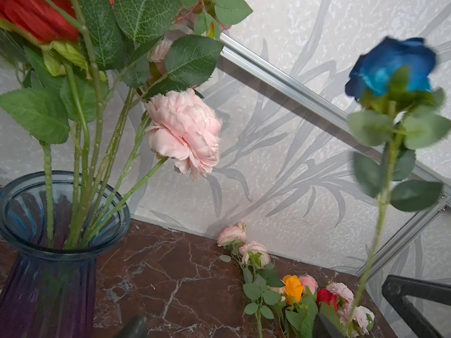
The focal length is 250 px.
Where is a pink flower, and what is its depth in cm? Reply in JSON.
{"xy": [185, 129], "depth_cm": 20.0}
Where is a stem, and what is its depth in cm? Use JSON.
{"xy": [49, 212], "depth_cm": 23.4}
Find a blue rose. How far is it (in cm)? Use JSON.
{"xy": [420, 62], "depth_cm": 16.3}
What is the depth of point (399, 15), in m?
0.47
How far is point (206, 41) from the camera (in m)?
0.25
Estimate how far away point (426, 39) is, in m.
0.50
